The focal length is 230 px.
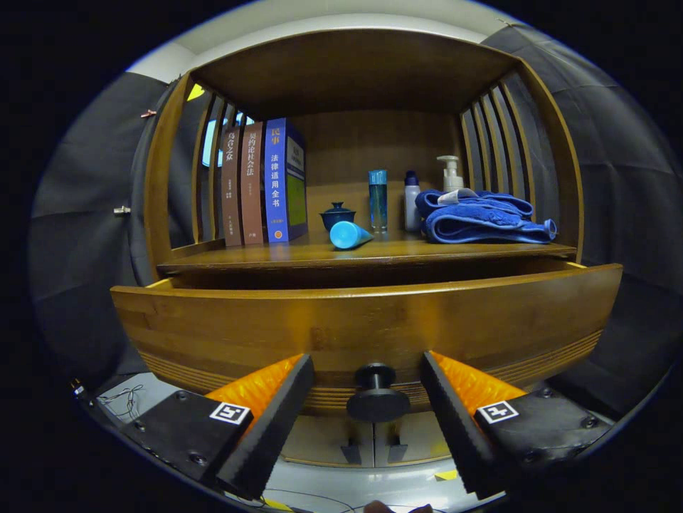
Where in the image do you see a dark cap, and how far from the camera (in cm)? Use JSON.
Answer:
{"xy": [412, 178], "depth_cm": 43.0}

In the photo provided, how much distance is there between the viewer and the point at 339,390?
0.454 feet

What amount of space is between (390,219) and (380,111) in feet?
1.109

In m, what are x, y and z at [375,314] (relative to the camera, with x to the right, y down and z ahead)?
(0.019, 0.038, 0.130)

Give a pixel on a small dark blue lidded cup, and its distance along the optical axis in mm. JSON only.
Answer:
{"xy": [337, 214], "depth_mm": 430}

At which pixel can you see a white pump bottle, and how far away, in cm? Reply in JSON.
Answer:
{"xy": [450, 174], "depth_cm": 42.6}

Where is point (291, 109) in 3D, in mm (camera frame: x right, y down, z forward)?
(-140, -425, 467)

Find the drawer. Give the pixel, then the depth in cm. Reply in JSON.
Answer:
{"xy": [363, 328], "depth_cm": 13.2}

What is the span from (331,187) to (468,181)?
0.335 m

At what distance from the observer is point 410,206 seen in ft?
1.426

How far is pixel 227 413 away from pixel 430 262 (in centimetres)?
19.7

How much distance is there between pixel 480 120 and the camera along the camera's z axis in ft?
1.195

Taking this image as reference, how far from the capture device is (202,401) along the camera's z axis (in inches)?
2.57

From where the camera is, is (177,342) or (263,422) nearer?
(263,422)

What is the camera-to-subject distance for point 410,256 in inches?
7.91

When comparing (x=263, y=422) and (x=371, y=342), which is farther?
(x=371, y=342)

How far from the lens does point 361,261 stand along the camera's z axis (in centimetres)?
20.3

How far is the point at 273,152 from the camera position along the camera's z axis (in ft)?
1.214

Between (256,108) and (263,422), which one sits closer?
(263,422)

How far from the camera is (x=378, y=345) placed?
0.133m

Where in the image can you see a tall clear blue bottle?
(377, 199)

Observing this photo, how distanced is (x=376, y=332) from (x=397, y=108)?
0.615 metres

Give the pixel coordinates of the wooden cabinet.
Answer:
(363,71)
